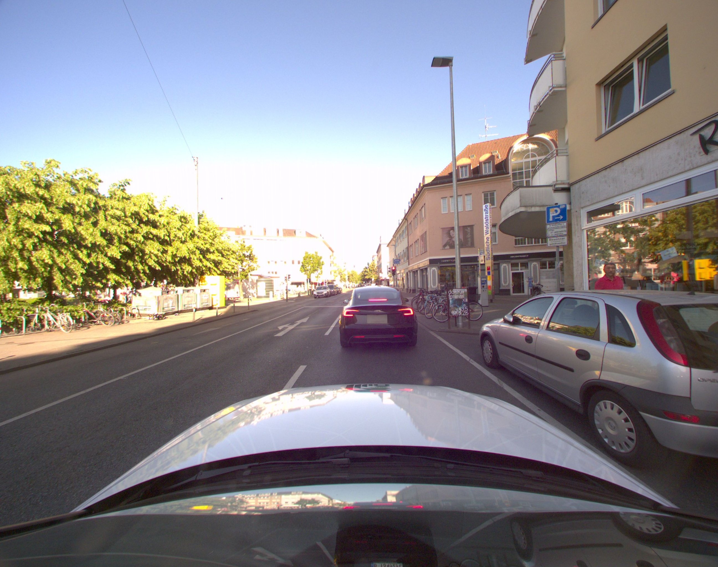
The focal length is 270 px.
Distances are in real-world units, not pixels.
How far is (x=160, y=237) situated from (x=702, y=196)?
20.3 metres

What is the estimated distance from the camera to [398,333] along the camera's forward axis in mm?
5808

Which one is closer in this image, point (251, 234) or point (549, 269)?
point (549, 269)

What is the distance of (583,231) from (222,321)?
598 inches

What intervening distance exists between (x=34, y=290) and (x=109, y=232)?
11.0 feet

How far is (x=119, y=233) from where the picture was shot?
12970 millimetres

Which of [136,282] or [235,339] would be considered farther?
[136,282]

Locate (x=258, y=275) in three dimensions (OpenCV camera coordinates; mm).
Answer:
(-17196, -1024, 43663)

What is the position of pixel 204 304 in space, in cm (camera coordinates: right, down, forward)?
(-1067, 147, 1800)

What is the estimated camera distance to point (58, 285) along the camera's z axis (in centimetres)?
1075

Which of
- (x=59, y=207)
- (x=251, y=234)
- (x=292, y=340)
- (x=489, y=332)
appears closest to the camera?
(x=489, y=332)

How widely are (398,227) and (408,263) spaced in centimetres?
984

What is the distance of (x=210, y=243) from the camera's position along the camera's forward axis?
2022 centimetres

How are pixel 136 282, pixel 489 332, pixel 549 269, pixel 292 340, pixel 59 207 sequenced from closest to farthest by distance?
pixel 489 332, pixel 292 340, pixel 59 207, pixel 136 282, pixel 549 269

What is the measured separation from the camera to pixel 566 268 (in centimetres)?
1078

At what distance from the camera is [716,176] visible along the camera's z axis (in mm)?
5060

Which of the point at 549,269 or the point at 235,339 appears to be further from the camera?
the point at 549,269

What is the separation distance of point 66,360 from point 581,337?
10.4 metres

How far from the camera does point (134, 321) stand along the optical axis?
532 inches

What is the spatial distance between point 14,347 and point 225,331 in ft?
17.9

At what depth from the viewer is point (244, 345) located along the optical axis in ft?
22.8

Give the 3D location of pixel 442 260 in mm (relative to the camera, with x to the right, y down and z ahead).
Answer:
(7796, -2126, 26795)

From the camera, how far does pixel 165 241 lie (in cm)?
1592
